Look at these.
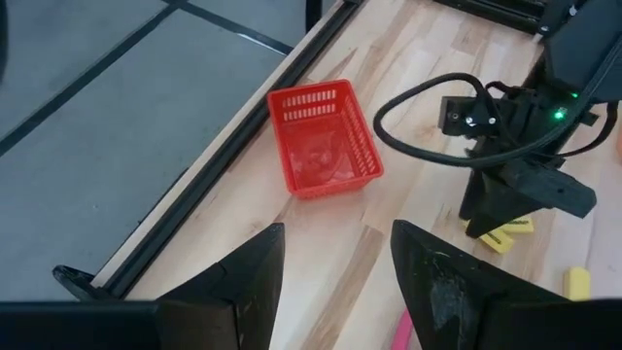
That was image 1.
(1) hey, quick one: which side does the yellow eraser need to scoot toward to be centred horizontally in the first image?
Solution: Left
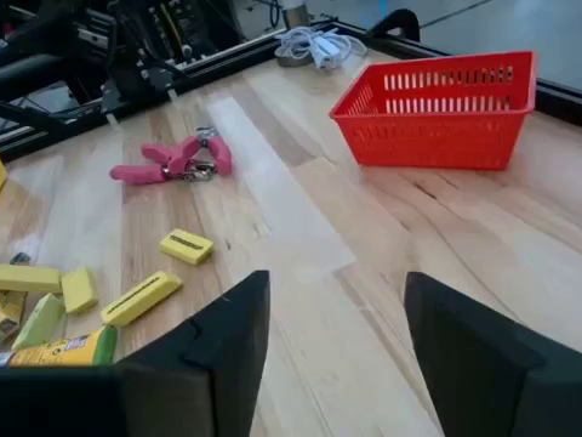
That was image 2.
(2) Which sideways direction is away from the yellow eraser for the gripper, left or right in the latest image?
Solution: Right
